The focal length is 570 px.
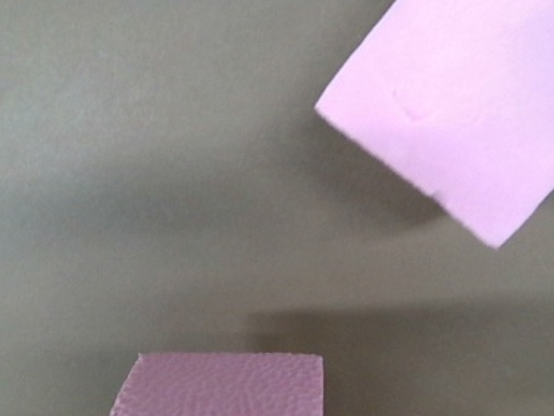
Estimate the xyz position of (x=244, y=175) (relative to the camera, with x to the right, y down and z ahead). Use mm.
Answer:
(-12, -12, 213)

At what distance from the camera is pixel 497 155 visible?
0.457ft

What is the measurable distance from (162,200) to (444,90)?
0.121 meters

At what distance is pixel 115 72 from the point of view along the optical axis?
0.215 m

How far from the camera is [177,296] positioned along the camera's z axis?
0.230 meters

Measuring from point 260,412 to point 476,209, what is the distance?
0.246 ft

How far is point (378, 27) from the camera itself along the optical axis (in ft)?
0.455

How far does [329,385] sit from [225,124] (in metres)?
0.111

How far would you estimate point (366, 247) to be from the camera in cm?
21.0

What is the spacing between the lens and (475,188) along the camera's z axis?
14.2 cm

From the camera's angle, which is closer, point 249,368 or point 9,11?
point 249,368

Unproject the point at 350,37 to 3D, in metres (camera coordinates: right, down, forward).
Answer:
(0.024, -0.057, 0.197)

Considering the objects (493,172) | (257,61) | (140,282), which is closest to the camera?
(493,172)

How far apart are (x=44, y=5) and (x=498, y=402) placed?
22.7 cm

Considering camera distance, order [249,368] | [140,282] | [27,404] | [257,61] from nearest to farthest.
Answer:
[249,368]
[257,61]
[140,282]
[27,404]

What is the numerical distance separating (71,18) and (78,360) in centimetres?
14.3

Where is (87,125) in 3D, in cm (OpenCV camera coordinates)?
(-7.4, -3.2, 22.2)

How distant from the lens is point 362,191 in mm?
206

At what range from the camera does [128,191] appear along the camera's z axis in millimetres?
224

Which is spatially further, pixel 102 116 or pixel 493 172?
pixel 102 116

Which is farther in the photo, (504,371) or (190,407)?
(504,371)

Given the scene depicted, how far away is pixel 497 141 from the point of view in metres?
0.139

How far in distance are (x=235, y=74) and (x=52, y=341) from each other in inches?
5.66
